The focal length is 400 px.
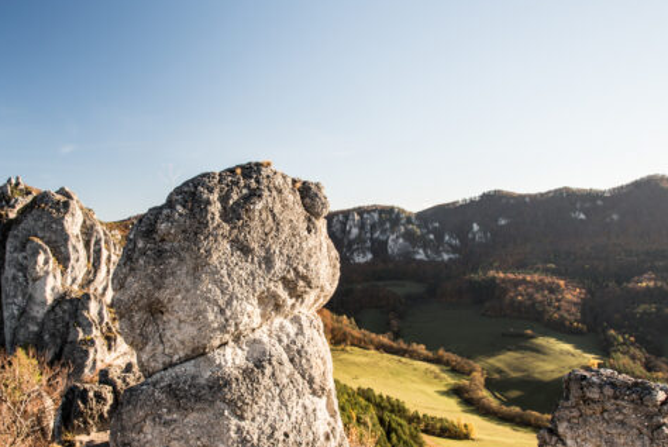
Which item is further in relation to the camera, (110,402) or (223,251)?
(110,402)

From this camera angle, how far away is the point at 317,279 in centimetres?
638

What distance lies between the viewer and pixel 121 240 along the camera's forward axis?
3789cm

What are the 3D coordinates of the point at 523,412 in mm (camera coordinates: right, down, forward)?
(19518, 20009, 43855)

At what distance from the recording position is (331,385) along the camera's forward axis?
6362 millimetres

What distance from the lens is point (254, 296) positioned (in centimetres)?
552

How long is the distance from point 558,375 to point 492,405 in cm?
1630

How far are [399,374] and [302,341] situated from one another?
48.5m

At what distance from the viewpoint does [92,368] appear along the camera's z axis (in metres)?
23.2

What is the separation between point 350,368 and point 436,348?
3544 cm

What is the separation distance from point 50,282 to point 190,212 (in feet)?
88.5

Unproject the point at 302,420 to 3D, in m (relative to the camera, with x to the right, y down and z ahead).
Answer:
(-0.45, 2.73, 5.32)

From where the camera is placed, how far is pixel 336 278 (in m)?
7.12

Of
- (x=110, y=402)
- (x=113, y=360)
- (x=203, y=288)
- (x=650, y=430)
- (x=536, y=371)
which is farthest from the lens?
(x=536, y=371)

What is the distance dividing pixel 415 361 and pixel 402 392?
17.6 m

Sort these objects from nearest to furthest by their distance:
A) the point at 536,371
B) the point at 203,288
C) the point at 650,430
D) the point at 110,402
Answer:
the point at 203,288
the point at 650,430
the point at 110,402
the point at 536,371

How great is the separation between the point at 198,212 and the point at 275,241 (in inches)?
47.0

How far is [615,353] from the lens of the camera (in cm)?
6767

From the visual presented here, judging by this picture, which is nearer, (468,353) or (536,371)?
(536,371)

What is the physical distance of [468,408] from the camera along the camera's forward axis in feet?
144

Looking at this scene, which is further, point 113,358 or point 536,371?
point 536,371

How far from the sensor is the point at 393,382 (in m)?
45.6

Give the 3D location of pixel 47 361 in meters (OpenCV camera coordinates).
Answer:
(-17.67, 8.49, 21.93)
